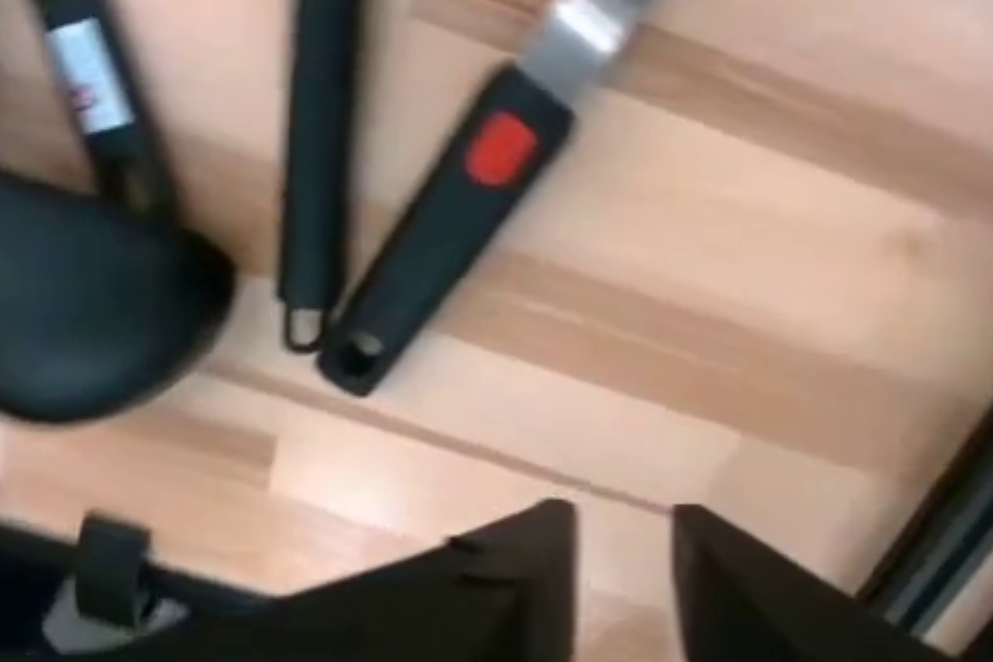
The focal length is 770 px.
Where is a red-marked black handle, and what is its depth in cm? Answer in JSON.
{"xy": [448, 222], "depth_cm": 21.7}
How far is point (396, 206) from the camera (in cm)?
23.9
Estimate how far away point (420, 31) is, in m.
0.214
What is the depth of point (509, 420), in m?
0.275
